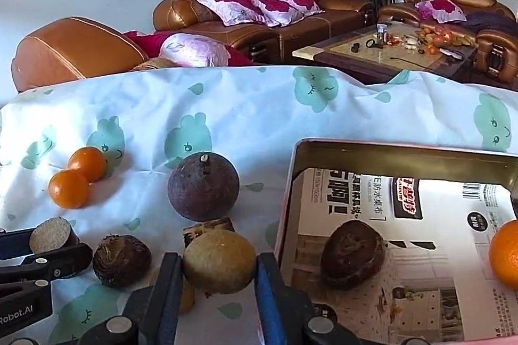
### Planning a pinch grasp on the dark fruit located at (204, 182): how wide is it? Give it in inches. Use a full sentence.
Side to side, the width of the dark fruit located at (204, 182) is about 1.8 in.

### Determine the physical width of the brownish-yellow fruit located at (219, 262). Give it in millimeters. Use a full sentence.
The span of the brownish-yellow fruit located at (219, 262) from edge to edge is 26 mm.

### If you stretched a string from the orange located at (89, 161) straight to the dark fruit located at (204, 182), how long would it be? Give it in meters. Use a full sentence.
The segment joining the orange located at (89, 161) and the dark fruit located at (204, 182) has a length of 0.133 m.

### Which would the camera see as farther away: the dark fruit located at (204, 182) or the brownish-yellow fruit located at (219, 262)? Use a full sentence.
Of the pair the dark fruit located at (204, 182) and the brownish-yellow fruit located at (219, 262), the one farther out is the dark fruit.

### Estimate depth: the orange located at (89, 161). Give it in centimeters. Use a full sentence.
The camera sees the orange located at (89, 161) at a depth of 28.5 cm.

